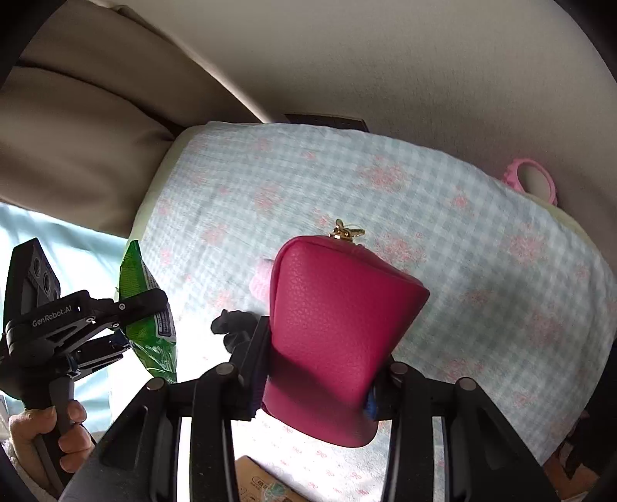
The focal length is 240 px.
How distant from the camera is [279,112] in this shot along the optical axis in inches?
24.00

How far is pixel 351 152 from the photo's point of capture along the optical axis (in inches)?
11.44

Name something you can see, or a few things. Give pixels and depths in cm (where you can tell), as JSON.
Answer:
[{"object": "beige padded headboard", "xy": [77, 134]}, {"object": "magenta leather pouch", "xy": [332, 332], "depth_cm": 7.9}, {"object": "pillow", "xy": [463, 232], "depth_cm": 22.6}, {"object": "wipes pack", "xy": [148, 332], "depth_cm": 14.5}, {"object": "cardboard box", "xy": [262, 482]}]

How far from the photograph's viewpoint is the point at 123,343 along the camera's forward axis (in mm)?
167

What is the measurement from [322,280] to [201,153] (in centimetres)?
50.3

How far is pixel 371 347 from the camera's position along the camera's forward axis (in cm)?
7.5

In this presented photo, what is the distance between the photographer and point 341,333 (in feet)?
0.255

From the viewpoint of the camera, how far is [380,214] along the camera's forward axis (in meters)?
0.273

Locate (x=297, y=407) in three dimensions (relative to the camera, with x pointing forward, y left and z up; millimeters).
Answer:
(91, 5, -64)

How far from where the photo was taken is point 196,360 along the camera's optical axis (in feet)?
1.236

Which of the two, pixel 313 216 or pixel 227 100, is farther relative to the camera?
pixel 227 100

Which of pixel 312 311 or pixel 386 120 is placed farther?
pixel 386 120

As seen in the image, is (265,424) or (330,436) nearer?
(330,436)

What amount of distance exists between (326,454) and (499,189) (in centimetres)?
42.1

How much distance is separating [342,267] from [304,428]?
0.081 metres

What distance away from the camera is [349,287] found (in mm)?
77

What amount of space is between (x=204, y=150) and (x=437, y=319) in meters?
0.528

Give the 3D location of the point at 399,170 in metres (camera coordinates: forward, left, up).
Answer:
(0.262, -0.112, 0.116)
